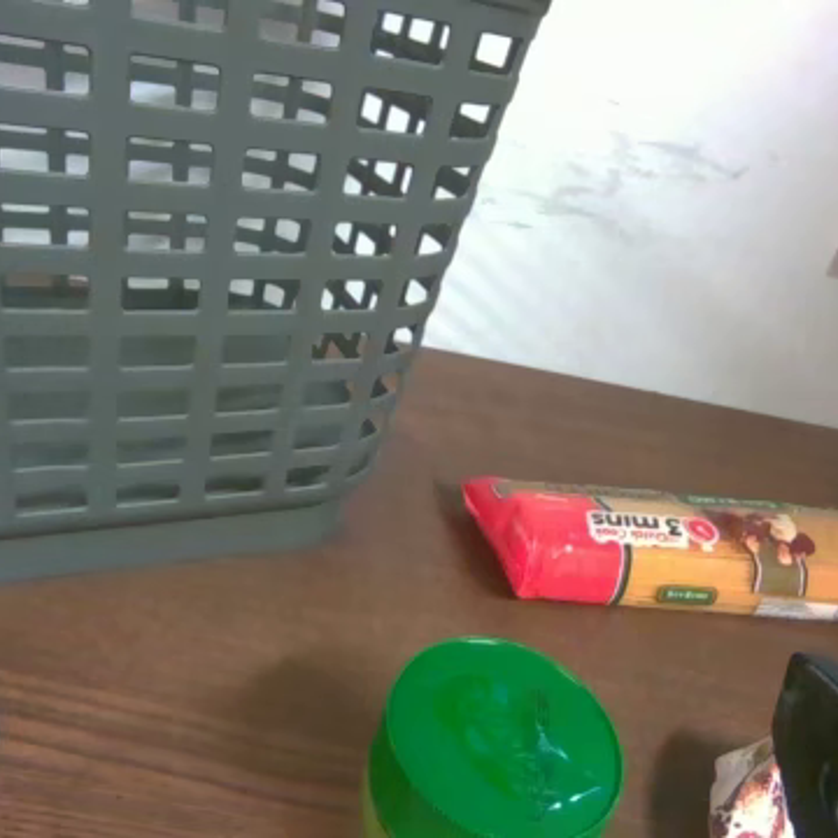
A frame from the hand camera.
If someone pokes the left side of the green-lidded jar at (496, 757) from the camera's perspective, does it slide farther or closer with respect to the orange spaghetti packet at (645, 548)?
Closer.
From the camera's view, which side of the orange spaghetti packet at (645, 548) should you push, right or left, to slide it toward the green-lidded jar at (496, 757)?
Right.
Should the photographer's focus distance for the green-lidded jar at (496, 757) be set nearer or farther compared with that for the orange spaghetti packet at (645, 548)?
Nearer.
